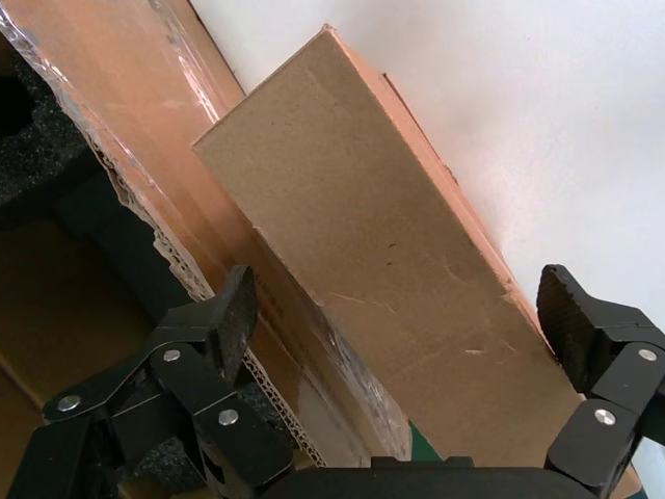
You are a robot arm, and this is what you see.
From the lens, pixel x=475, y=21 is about 0.32m away.
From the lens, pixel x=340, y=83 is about 0.12m away.
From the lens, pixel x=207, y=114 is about 0.27m away.
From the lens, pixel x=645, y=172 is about 0.35m away.
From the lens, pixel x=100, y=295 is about 0.47m away.
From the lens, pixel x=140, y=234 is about 0.45m away.
